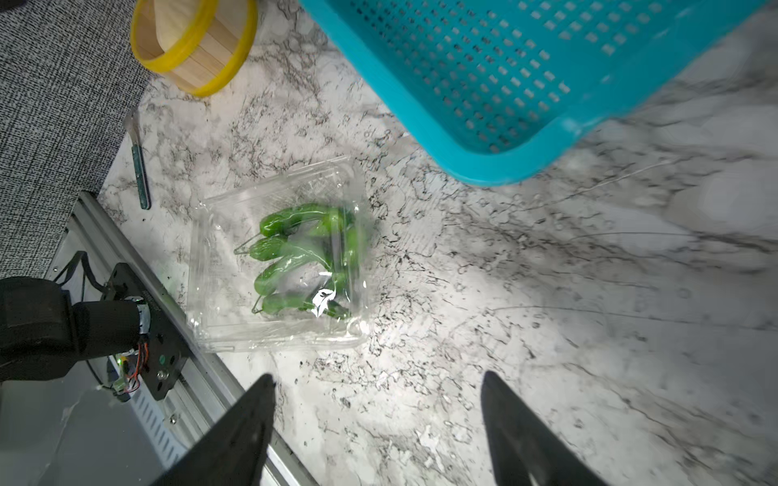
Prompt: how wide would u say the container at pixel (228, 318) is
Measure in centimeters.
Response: I'd estimate 17.6 centimeters.

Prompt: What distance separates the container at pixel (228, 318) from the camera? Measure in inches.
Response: 12.2 inches.

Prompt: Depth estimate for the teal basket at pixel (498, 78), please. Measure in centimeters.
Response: 23.1 centimeters.

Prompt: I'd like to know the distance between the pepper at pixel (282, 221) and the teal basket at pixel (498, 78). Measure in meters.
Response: I get 0.226 meters.

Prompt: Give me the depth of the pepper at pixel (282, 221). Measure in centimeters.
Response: That's 26.2 centimeters.

